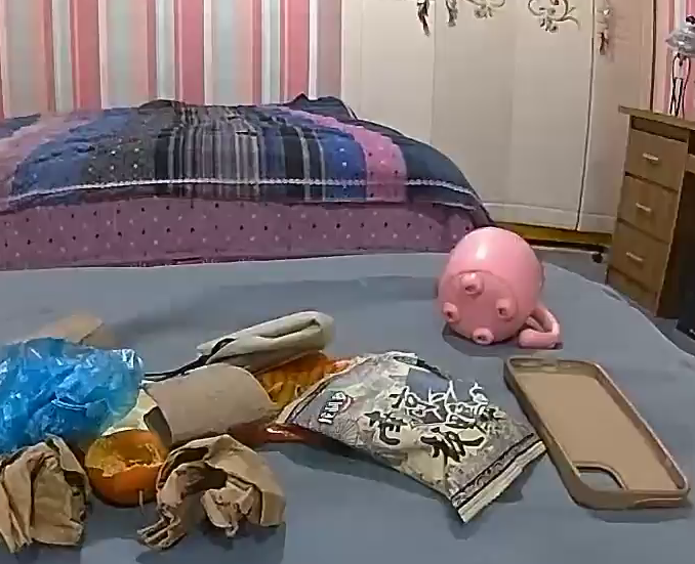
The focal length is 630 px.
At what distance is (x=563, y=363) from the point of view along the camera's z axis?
424 millimetres

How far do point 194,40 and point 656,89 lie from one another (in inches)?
90.90

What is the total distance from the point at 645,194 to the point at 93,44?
8.584ft

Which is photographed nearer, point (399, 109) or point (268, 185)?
point (268, 185)

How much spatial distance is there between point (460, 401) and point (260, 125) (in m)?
1.312

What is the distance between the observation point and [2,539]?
0.718 feet

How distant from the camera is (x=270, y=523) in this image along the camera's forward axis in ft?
0.774

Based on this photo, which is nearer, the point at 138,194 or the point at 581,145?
the point at 138,194

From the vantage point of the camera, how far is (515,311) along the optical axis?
449 mm

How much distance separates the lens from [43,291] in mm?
489

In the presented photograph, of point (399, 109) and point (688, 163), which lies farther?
point (399, 109)

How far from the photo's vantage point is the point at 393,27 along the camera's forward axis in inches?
101.99

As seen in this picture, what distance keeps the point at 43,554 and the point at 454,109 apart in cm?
274.9

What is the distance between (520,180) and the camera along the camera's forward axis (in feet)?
9.527

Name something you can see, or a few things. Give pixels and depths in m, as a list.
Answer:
- blue plastic bag (47, 390): 0.260 m
- snack packet (410, 427): 0.295 m
- bed (87, 198): 1.230 m
- wooden desk (677, 198): 2.083 m
- white wardrobe (487, 4): 2.630 m
- cardboard tube (207, 403): 0.286 m

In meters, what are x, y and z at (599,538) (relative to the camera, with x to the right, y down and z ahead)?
(0.122, 0.113, 0.263)

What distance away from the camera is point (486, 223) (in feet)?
4.522

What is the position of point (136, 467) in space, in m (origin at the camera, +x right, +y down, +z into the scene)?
(-0.091, 0.079, 0.255)
